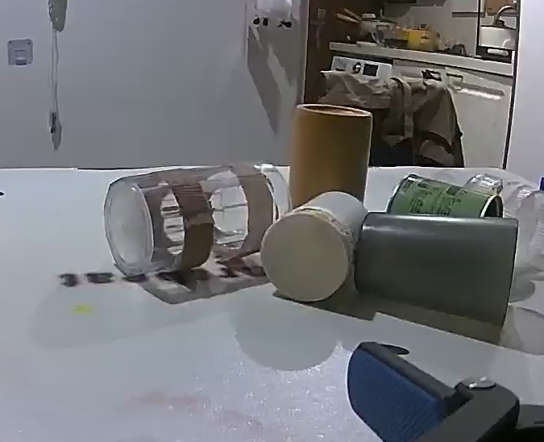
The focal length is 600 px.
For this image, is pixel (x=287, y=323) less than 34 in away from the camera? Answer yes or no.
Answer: yes
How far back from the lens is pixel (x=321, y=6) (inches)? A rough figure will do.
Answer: 145 in
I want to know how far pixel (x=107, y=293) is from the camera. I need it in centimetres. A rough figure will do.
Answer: 42 cm
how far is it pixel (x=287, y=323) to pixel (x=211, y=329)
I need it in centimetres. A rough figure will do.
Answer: 5 cm
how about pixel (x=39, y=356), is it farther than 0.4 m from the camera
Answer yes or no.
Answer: no
